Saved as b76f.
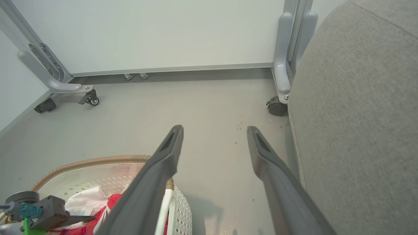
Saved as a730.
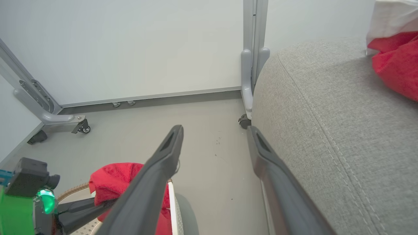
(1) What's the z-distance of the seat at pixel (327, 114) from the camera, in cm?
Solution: It's about 19.2 centimetres away.
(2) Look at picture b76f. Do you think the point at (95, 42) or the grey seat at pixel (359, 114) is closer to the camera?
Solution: The nearer one is the grey seat at pixel (359, 114).
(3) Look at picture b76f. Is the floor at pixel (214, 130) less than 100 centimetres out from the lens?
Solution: yes
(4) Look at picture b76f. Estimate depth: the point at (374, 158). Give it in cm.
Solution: Somewhere near 12.5 centimetres.
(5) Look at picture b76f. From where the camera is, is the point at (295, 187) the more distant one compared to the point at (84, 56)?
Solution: no
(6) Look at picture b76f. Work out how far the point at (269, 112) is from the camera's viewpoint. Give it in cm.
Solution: It's 55.0 centimetres away.
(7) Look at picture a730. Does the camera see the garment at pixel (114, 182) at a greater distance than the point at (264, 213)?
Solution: no
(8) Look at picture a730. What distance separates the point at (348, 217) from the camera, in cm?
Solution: Looks like 13.1 centimetres.
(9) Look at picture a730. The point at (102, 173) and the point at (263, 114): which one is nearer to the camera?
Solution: The point at (102, 173), by the look of it.
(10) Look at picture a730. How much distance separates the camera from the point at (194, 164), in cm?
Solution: Roughly 57.6 centimetres from the viewpoint.
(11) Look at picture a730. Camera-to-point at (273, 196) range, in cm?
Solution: Around 6.7 centimetres.
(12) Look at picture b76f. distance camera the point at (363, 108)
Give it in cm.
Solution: The point at (363, 108) sits about 14.6 centimetres away.
